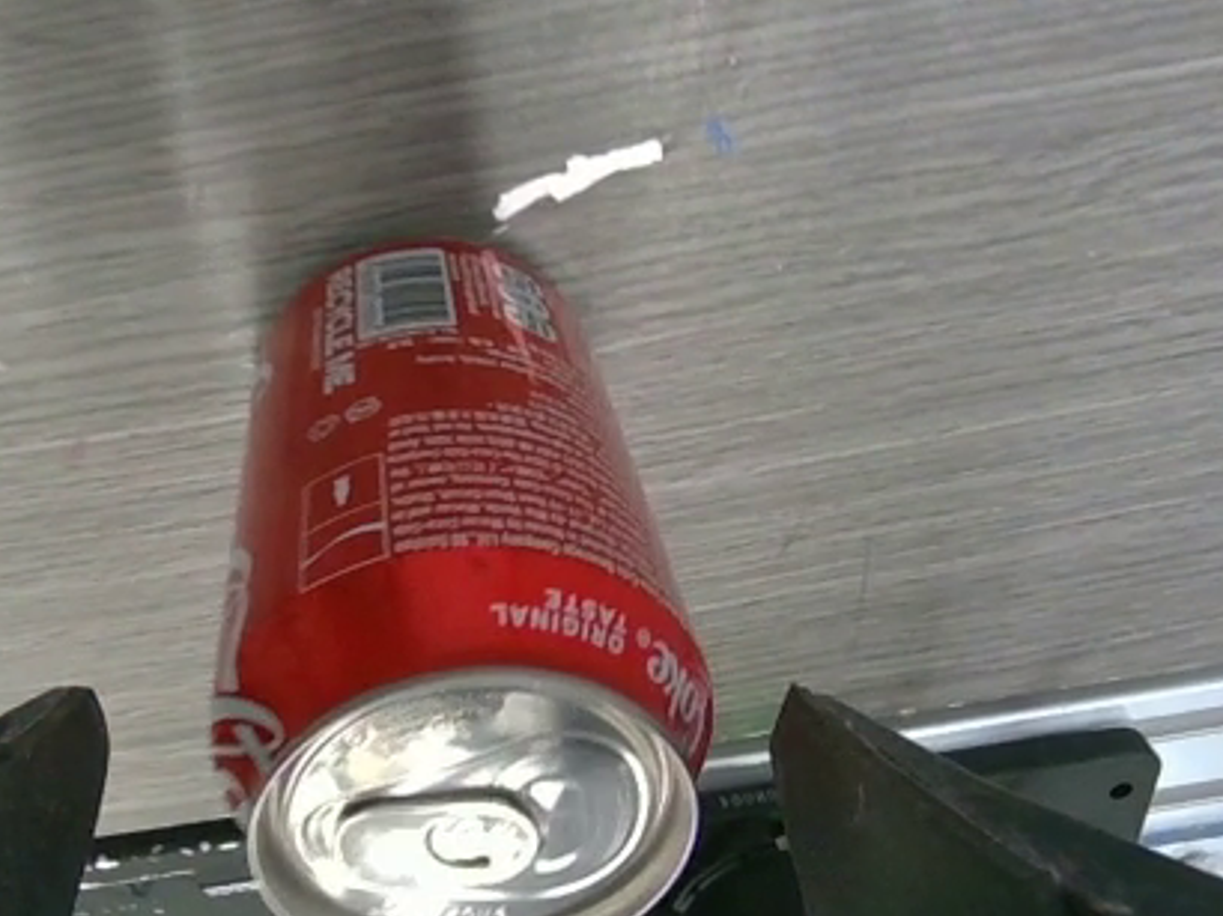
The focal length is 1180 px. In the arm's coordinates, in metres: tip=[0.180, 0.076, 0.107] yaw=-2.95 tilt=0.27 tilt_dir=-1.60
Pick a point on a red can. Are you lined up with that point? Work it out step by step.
Red can: pixel (463, 705)
Where the gripper would land: (435, 717)
Gap right in the image ≈ 0.003 m
Gap up in the image ≈ 0.016 m
Image right, in the arm's axes = (cos(yaw), sin(yaw)) = (cos(-2.95), sin(-2.95)) = (-0.982, -0.190)
Image up, in the arm's axes = (-sin(yaw), cos(yaw)) = (0.190, -0.982)
Move = gap right × image right + gap up × image up = 0.003 × (-0.982, -0.190) + 0.016 × (0.190, -0.982) = (0.000, -0.016) m
Goal = tip + move = (0.180, 0.076) + (0.000, -0.016) = (0.180, 0.060) m
Distance to move = √(0.000² + (-0.016)²) = 0.016 m
Lined up (within 0.02 m)? 0.016 < 0.02, so yes
